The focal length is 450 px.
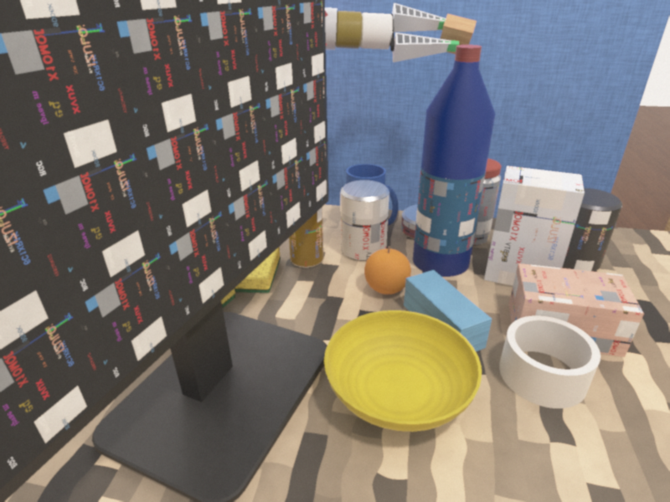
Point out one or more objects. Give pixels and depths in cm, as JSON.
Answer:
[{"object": "box", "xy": [579, 303], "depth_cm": 50.8}, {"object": "bottle", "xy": [453, 167], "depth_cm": 58.5}, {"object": "monitor", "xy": [154, 229], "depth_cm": 34.0}]

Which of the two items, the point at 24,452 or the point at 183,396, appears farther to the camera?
the point at 183,396

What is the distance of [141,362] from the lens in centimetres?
35.8

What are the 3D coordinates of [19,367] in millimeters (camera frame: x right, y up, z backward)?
(-185, -69, -264)

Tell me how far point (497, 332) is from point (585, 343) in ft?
0.34

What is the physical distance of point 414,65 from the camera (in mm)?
1042

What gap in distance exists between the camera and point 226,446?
0.42m

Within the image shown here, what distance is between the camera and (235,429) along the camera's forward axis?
43.6 centimetres

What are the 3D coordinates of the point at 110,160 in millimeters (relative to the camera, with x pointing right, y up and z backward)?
(-146, 59, -292)

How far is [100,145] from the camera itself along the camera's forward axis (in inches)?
11.15

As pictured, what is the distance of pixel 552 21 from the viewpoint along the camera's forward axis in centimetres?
94.5

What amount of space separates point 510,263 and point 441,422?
30.6 cm

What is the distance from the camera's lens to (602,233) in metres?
0.64

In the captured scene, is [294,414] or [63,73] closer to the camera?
[63,73]

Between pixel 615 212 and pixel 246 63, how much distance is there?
0.53 m

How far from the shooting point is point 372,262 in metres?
0.61

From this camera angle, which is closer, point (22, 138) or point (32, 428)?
point (22, 138)

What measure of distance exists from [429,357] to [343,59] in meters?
0.80
